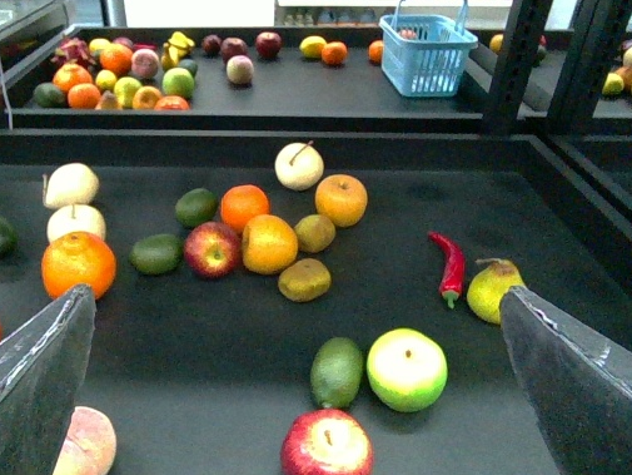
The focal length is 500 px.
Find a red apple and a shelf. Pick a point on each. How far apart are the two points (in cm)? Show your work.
Red apple: pixel (327, 450), depth ≈ 43.5 cm
Shelf: pixel (553, 211), depth ≈ 86.2 cm
Offset in the image plane ≈ 49.8 cm
Depth offset = 86.2 − 43.5 = 42.7 cm
Distance = √(offset in the image plane² + depth offset²) = √(49.8² + 42.7²) = 65.6 cm
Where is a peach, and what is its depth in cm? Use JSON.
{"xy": [84, 446], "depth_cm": 44.2}
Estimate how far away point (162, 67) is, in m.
1.540
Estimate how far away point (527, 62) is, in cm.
92.7
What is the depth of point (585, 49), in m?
0.923
